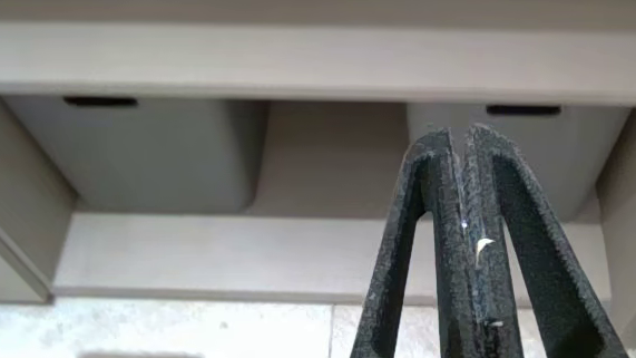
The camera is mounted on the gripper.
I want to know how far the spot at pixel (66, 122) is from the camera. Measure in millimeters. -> roughly 776 millimeters
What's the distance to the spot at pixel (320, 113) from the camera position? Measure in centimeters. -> roughly 101.3 centimeters
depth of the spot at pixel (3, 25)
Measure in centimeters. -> roughly 60.9 centimeters
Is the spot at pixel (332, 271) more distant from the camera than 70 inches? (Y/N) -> N
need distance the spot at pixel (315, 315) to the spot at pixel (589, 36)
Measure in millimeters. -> roughly 498 millimeters
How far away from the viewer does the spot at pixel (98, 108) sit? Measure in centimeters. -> roughly 74.5 centimeters
